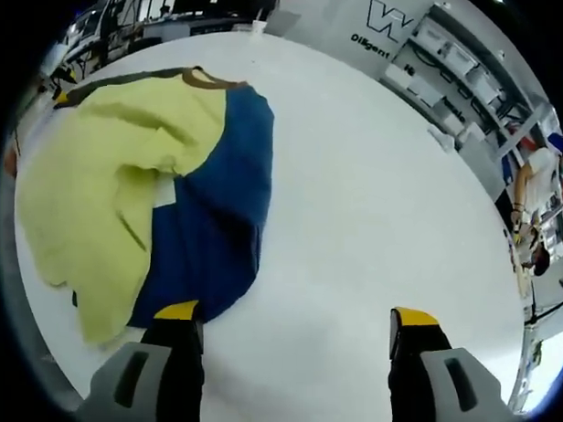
Query: Need the farther of the brown collar at pixel (209,79) and point (261,279) from the camera.
Result: brown collar at pixel (209,79)
Query: Tell me the distance from the camera to the blue sleeve at pixel (218,219). [meters] Just the number.
Result: 0.142
Query: depth from camera for the white table at pixel (374,219)
[meters] Just the number.
Result: 0.201
Query: I need the actual distance from the white table at pixel (374,219) to the blue sleeve at pixel (218,219), not the on-screen one. [meters] Just the number.
Result: 0.163
Query: Determine whether point (292,217) or point (351,60) is closer to the camera.
Result: point (292,217)
